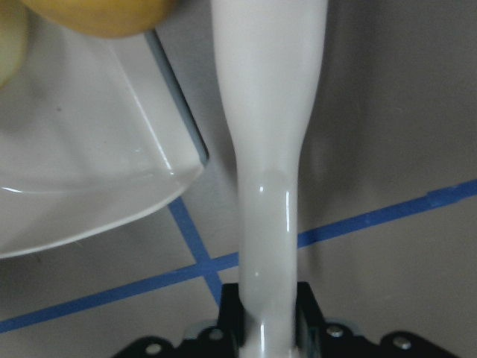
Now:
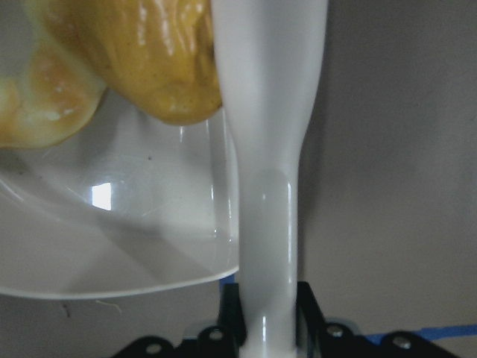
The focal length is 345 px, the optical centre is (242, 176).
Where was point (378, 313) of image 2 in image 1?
[359, 185]
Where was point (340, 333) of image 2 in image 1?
on the gripper
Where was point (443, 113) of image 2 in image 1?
out of view
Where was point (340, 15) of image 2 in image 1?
out of view
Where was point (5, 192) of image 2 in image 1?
out of view
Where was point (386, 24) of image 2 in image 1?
out of view
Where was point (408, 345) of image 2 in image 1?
on the gripper
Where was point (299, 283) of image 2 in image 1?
on the gripper
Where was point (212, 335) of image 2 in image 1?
on the gripper
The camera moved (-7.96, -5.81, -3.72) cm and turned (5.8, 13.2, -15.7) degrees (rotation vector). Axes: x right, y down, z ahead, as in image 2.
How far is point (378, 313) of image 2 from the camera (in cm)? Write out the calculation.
Same point in image 1: (359, 185)
Lens distortion: small
Without the rotation = (359, 185) rotated by (-5.8, -13.2, 15.7) degrees = (266, 238)
Disparity in x = 266 - 378 = -112 px
Pixels from centre = 266 - 242 = 24 px
Depth = (focal length * move right - pixels from centre * move ahead) / disparity = (345 * (-7.96) - 24 * (-3.72)) / (-112) = (-2746.2 - (-89.28)) / (-112) = -2656.92 / (-112) = 23.7 cm
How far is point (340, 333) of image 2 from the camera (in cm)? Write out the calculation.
Same point in image 1: it moves with the camera, so can't triangulate
Depth ≈ 11.1 cm
